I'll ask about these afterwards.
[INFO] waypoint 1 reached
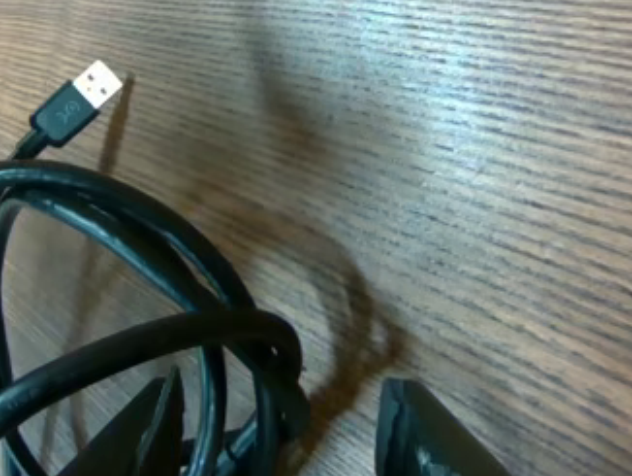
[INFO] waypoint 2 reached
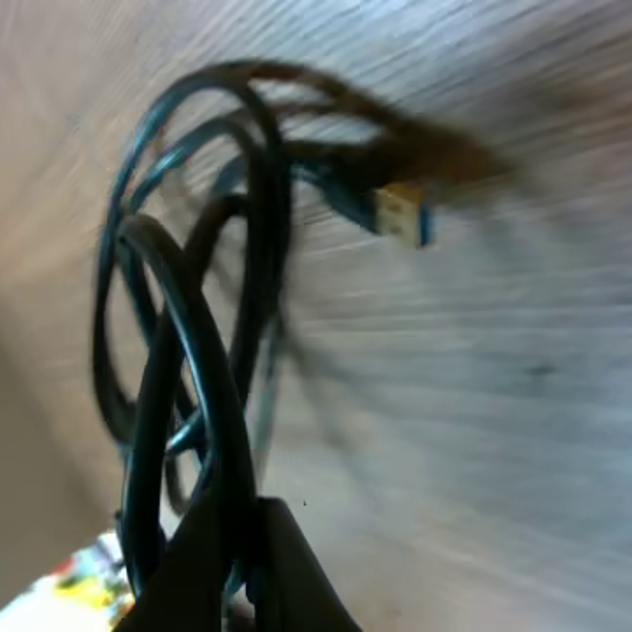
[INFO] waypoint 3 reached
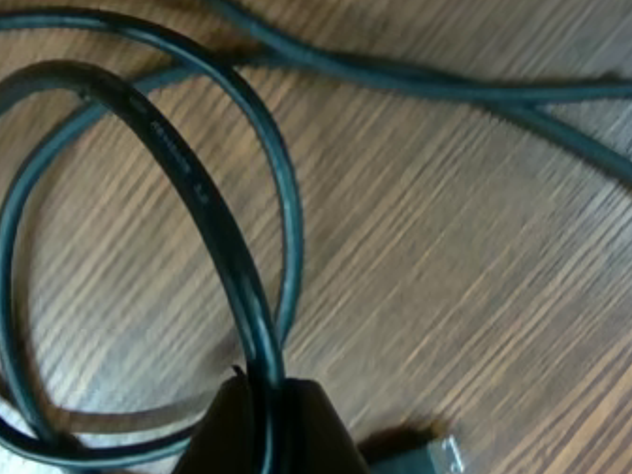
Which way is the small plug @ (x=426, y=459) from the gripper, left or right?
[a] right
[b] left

a

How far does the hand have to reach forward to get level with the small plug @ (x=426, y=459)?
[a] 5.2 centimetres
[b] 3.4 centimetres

a

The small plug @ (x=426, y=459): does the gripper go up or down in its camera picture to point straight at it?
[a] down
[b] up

a

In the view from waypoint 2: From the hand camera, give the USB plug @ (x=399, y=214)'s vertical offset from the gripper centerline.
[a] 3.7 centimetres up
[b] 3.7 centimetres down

a

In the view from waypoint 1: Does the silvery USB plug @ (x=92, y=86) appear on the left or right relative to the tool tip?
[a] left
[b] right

a

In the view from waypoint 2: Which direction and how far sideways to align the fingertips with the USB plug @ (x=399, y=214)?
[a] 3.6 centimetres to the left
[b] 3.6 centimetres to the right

b

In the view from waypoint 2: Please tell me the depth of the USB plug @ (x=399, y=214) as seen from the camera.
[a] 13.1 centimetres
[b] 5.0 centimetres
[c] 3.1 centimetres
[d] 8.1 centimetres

a

